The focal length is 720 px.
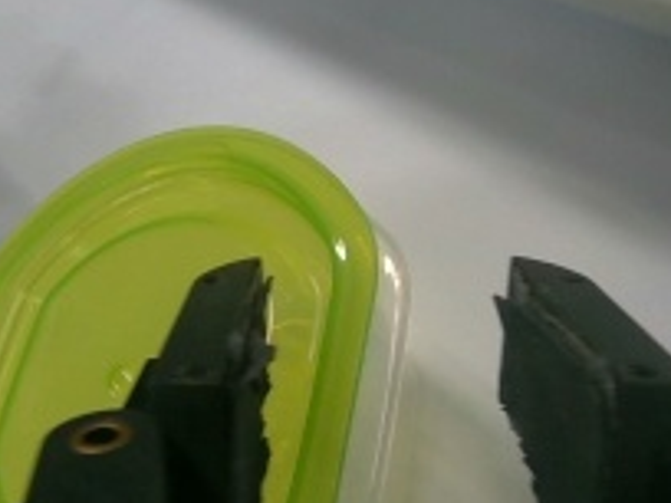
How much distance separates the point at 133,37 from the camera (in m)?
0.30

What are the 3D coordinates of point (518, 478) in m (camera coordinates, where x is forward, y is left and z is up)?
(0.148, -0.038, -0.048)

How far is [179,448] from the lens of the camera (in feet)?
0.25

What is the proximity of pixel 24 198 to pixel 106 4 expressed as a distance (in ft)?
0.33

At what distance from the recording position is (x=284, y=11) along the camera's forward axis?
25.6 centimetres

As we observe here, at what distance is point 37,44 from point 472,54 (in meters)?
0.23

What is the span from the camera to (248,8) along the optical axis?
26.7 cm

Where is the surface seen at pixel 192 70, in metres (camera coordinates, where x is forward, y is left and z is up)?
(0.267, 0.053, 0.067)

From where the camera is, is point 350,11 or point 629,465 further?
point 350,11

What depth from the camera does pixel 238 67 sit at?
255 mm

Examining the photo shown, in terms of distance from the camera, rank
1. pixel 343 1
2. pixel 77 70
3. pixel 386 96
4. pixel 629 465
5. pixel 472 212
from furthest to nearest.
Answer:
pixel 77 70, pixel 343 1, pixel 386 96, pixel 472 212, pixel 629 465

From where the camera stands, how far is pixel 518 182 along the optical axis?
0.18m

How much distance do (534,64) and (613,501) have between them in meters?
0.14

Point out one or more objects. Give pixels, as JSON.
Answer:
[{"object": "yellow-green lid", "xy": [123, 327]}]

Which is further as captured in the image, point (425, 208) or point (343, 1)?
point (343, 1)

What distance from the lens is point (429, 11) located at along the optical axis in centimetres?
22.1

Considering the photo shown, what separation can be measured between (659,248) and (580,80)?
52mm

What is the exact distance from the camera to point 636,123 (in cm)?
17.1
